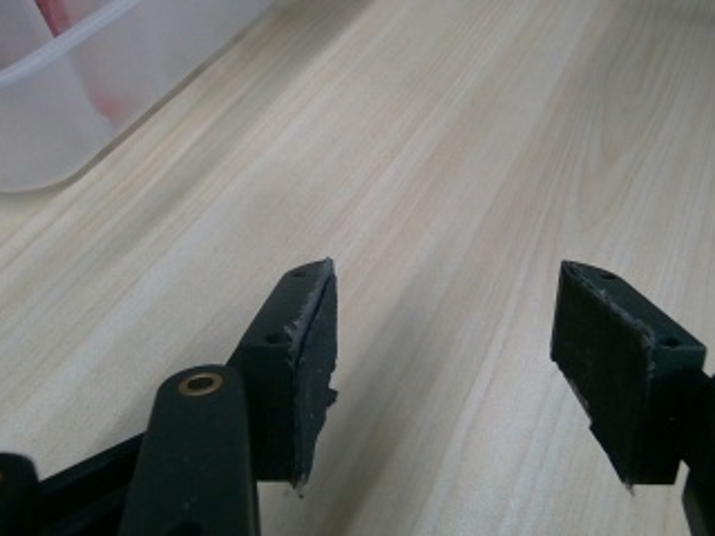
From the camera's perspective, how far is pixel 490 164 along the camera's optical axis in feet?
0.639

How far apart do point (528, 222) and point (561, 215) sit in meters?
0.016

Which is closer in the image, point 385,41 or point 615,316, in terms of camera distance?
point 615,316

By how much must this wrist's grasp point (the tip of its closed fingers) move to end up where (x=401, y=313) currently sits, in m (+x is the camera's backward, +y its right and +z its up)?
(-0.049, -0.006, -0.008)

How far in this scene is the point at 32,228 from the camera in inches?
6.09

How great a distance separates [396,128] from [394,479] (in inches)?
5.12

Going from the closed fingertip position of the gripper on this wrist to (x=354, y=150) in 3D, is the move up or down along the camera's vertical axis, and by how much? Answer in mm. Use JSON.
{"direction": "up", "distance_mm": 52}

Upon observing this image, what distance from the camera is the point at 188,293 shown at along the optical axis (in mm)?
153

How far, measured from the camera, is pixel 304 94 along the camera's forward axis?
19.5 centimetres

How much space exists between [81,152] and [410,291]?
0.360 feet

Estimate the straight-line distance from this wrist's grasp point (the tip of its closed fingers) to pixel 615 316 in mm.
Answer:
49

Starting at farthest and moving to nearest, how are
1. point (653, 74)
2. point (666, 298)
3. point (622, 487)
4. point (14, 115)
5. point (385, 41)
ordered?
point (653, 74)
point (385, 41)
point (666, 298)
point (622, 487)
point (14, 115)

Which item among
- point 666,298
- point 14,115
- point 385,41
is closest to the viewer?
point 14,115

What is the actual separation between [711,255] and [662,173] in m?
0.043

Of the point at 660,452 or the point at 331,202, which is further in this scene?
the point at 331,202

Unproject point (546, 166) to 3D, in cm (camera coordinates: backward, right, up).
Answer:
(-20.0, 8.0, 4.3)

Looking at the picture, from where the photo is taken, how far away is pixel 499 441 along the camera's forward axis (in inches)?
5.78

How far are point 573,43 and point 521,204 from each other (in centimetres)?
11.4

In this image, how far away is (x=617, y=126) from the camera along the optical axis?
21.8cm

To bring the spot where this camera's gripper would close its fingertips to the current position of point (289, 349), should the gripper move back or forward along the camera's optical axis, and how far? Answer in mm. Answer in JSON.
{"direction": "back", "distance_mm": 38}

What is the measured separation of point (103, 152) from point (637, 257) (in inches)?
7.92

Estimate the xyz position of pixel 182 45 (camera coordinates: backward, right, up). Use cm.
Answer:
(-16.7, -5.8, 7.4)

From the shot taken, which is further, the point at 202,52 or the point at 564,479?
the point at 202,52

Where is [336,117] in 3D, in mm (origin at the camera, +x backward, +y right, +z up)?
(-192, -8, 59)

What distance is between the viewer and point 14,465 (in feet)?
0.200

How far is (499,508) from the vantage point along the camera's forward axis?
0.138 meters

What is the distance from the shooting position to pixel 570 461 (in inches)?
5.80
